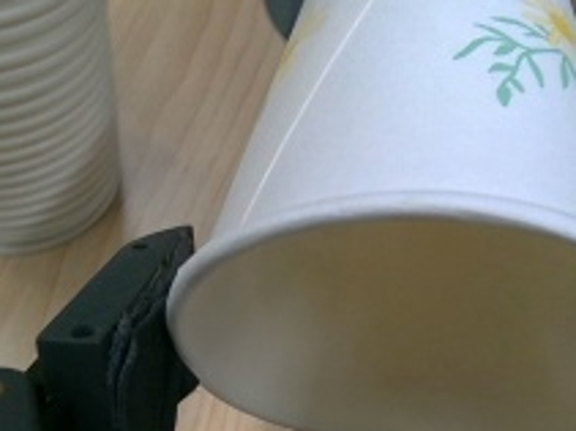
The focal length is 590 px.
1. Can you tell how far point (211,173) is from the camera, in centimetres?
24.1
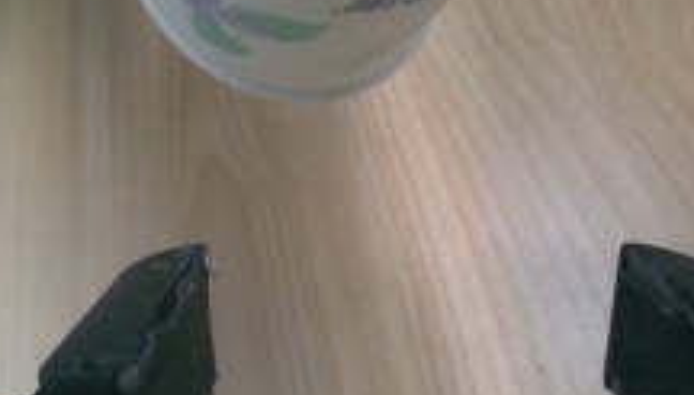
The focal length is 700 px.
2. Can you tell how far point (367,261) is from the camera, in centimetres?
21.3
